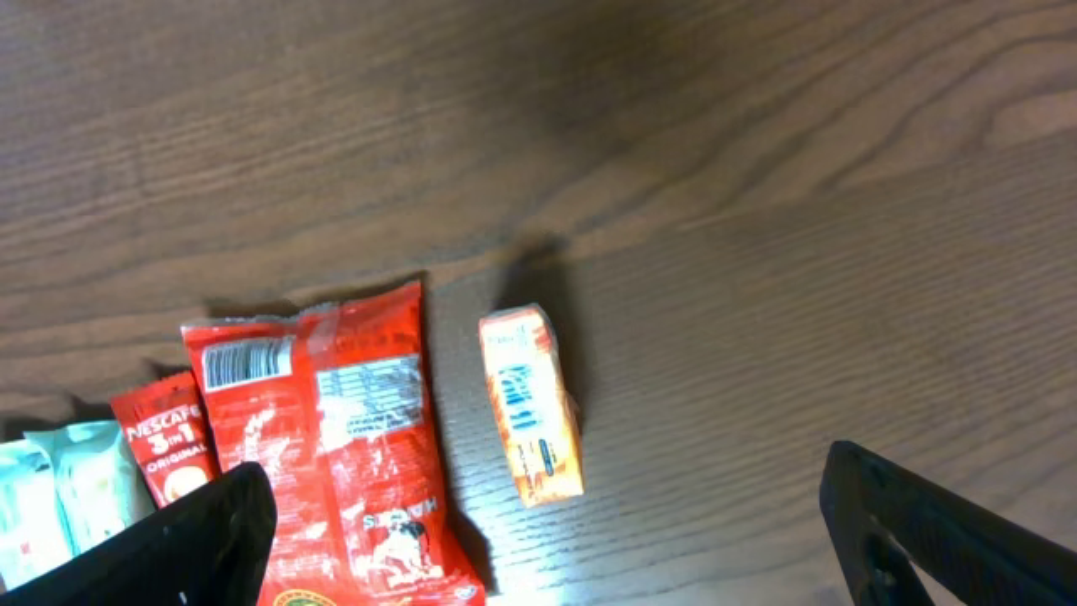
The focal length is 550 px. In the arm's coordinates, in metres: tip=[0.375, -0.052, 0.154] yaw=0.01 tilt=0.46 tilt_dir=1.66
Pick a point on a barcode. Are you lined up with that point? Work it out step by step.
Barcode: pixel (241, 362)
Where the gripper would land: (545, 401)
Offset right in the picture ≈ -0.133 m
Offset up in the picture ≈ 0.010 m
Picture right, in the arm's axes = (cos(yaw), sin(yaw)) = (cos(0.01), sin(0.01)) = (1.000, 0.010)
Picture up, in the arm's axes = (-sin(yaw), cos(yaw)) = (-0.010, 1.000)
Move = offset right × picture right + offset up × picture up = -0.133 × (1.000, 0.010) + 0.010 × (-0.010, 1.000) = (-0.133, 0.009) m
Goal = tip + move = (0.375, -0.052) + (-0.133, 0.009) = (0.242, -0.043) m
Distance to move = √((-0.133)² + 0.009²) = 0.133 m
Lined up (within 0.02 m)? 0.133 ≥ 0.02, so no
